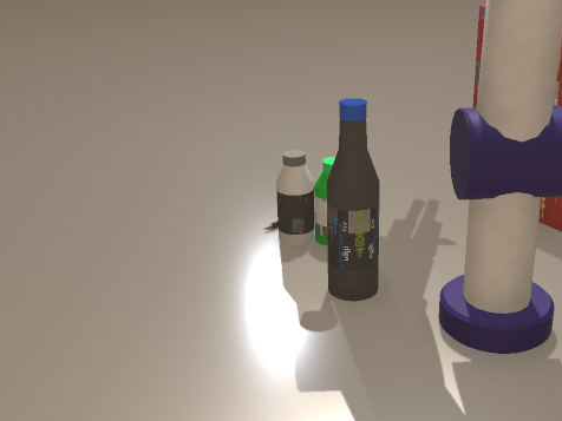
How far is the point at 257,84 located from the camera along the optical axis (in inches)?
72.10

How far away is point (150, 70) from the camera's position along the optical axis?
79.41 inches

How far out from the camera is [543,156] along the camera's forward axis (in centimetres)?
67.7

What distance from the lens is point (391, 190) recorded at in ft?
3.82

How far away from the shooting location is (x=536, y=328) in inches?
29.15

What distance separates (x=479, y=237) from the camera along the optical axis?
2.415 feet

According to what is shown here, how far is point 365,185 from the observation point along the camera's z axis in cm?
80.4

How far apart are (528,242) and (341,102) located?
0.801 ft

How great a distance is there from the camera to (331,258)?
854mm

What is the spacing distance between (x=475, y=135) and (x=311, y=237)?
1.213 ft

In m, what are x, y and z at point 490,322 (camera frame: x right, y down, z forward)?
(0.212, 0.114, 0.740)

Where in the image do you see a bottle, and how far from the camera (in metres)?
(353, 210), 0.811 metres

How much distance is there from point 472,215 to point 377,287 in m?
0.18

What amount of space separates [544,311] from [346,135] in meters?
0.28

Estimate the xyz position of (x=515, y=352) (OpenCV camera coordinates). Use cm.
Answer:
(23.9, 14.4, 74.4)

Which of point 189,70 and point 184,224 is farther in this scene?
point 189,70
